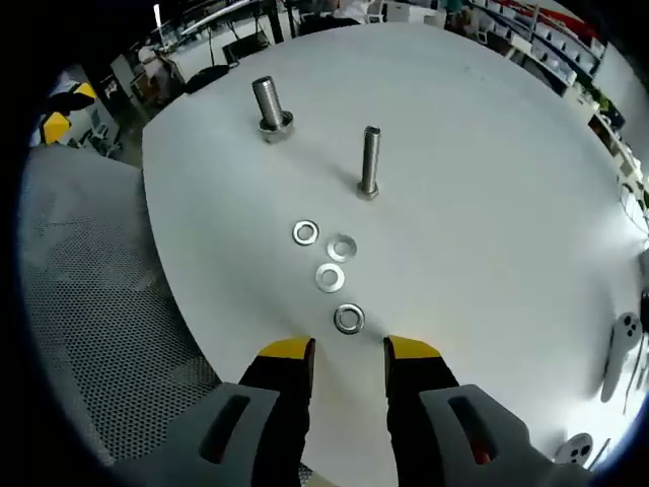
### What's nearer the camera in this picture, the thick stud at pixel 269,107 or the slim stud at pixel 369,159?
the slim stud

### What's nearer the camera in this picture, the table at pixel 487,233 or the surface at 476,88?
the table at pixel 487,233

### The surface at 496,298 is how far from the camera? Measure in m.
0.126 m

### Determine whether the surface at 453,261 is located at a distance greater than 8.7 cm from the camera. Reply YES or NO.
YES

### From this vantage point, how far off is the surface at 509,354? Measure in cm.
10.9 cm

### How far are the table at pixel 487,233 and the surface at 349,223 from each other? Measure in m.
0.112 m

